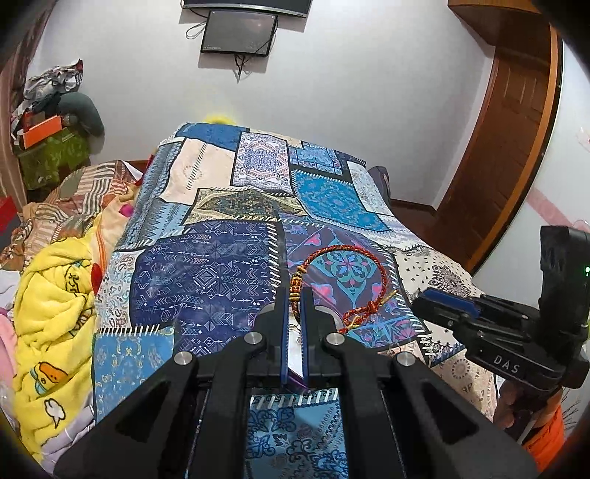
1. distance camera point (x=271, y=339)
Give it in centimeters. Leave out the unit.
8
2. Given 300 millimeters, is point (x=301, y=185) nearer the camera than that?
No
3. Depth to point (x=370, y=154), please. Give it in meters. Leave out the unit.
1.62
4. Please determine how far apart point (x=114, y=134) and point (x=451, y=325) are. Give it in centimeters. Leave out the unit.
183
